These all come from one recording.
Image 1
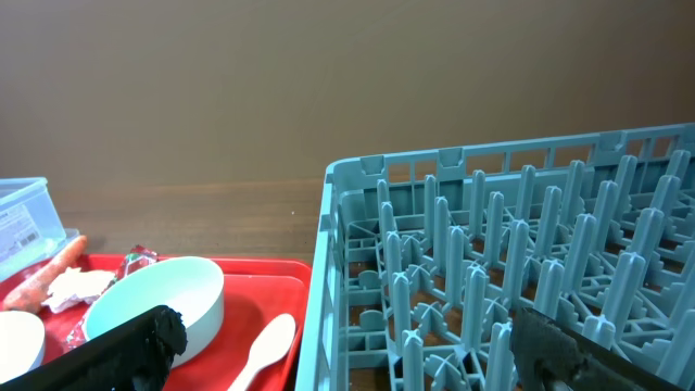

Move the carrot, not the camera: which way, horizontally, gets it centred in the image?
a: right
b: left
a
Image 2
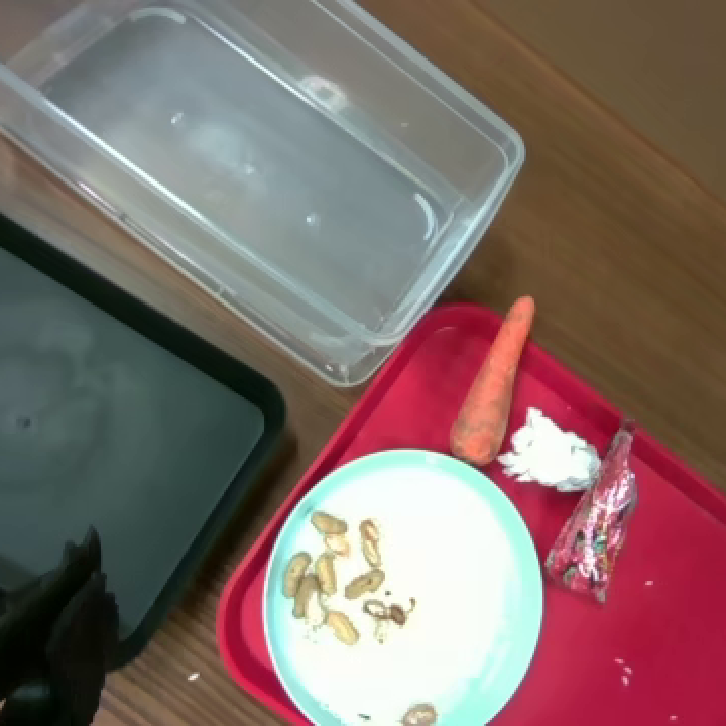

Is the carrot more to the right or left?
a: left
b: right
b
